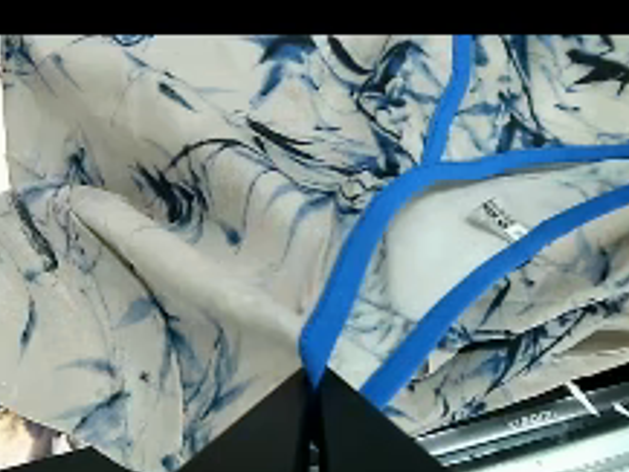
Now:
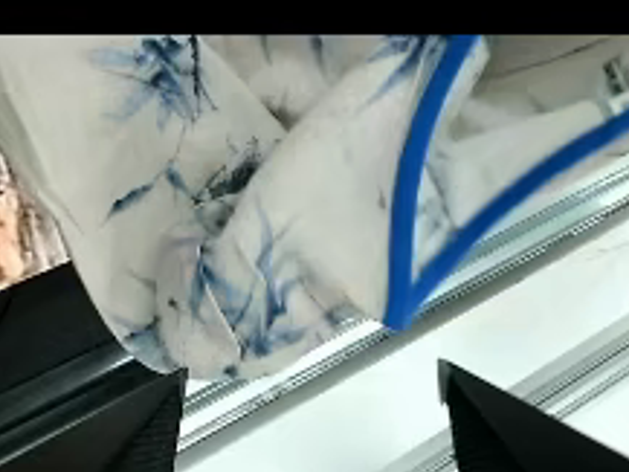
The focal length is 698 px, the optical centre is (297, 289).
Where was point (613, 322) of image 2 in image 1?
out of view
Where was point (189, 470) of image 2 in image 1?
out of view
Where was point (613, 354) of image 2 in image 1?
out of view
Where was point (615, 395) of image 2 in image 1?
out of view
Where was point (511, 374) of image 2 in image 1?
out of view
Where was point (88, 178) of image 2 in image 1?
[272, 352]
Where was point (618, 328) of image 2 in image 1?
out of view
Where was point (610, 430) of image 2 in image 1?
out of view
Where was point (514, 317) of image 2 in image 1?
out of view
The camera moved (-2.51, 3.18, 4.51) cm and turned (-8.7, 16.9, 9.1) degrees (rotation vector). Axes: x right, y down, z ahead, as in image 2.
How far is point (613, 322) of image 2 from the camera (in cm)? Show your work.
In image 1: out of view, so can't triangulate
Estimated depth ≈ 43.0 cm
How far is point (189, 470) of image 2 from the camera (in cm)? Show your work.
In image 1: out of view, so can't triangulate
Estimated depth ≈ 33.8 cm
